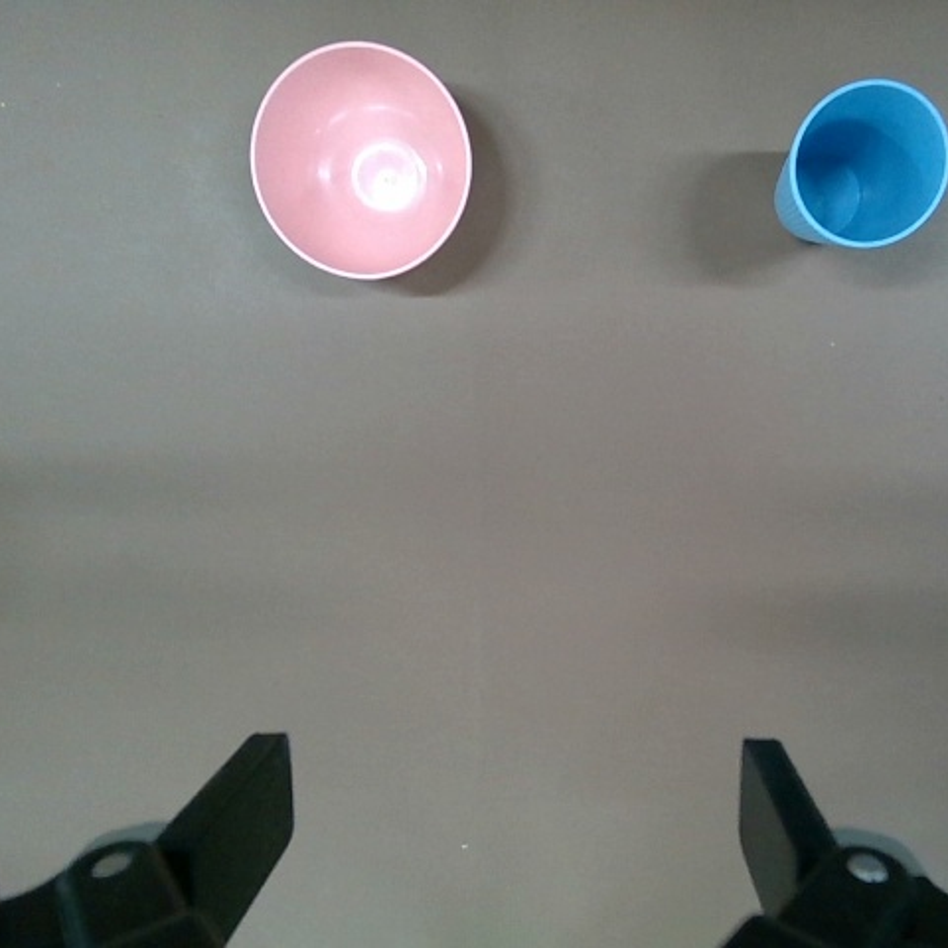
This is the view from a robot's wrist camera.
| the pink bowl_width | 13 centimeters |
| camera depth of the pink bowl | 50 centimeters |
